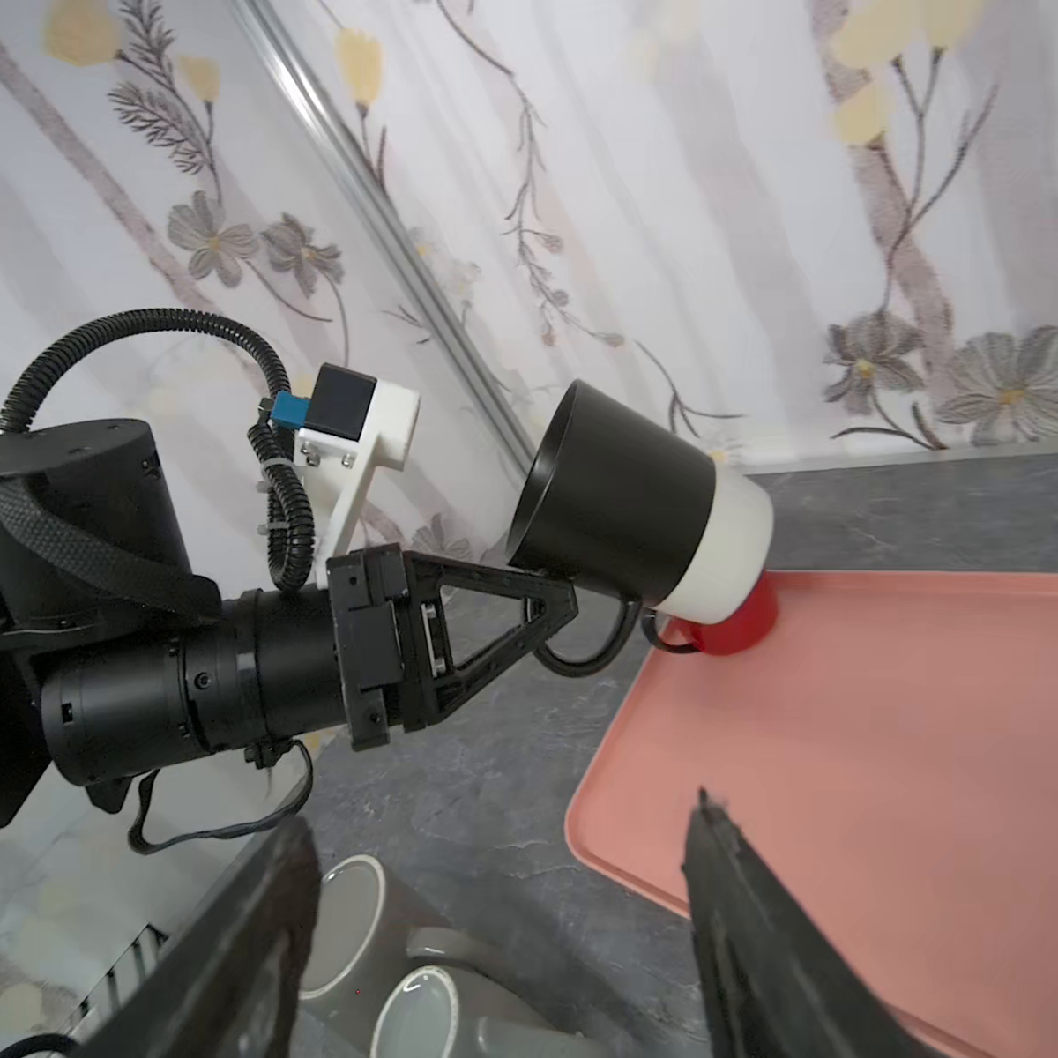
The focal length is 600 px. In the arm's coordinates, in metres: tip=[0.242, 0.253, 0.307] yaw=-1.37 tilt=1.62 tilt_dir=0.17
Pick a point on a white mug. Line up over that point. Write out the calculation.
White mug: at (448, 1016)
Going straight down, the gripper lands: below the image
Gap right in the image ≈ -0.146 m
Gap up in the image ≈ 0.106 m
Image right, in the arm's axes = (cos(yaw), sin(yaw)) = (cos(-1.37), sin(-1.37)) = (0.199, -0.980)
Image up, in the arm's axes = (-sin(yaw), cos(yaw)) = (0.980, 0.199)
Move = gap right × image right + gap up × image up = -0.146 × (0.199, -0.980) + 0.106 × (0.980, 0.199) = (0.075, 0.164) m
New position = tip + move = (0.242, 0.253) + (0.075, 0.164) = (0.317, 0.417) m
Distance to move = √(0.075² + 0.164²) = 0.180 m
Lined up to begin with (within 0.02 m)? 0.180 ≥ 0.02, so no
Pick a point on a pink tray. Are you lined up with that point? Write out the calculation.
Pink tray: at (1012, 765)
Going straight down, the gripper lands: below the image
Gap right in the image ≈ 0.149 m
Gap up in the image ≈ 0.175 m
Image right, in the arm's axes = (cos(yaw), sin(yaw)) = (cos(-1.37), sin(-1.37)) = (0.199, -0.980)
Image up, in the arm's axes = (-sin(yaw), cos(yaw)) = (0.980, 0.199)
Move = gap right × image right + gap up × image up = 0.149 × (0.199, -0.980) + 0.175 × (0.980, 0.199) = (0.201, -0.111) m
New position = tip + move = (0.242, 0.253) + (0.201, -0.111) = (0.443, 0.142) m
Distance to move = √(0.201² + (-0.111)²) = 0.230 m
Lined up (within 0.02 m)? 0.230 ≥ 0.02, so no
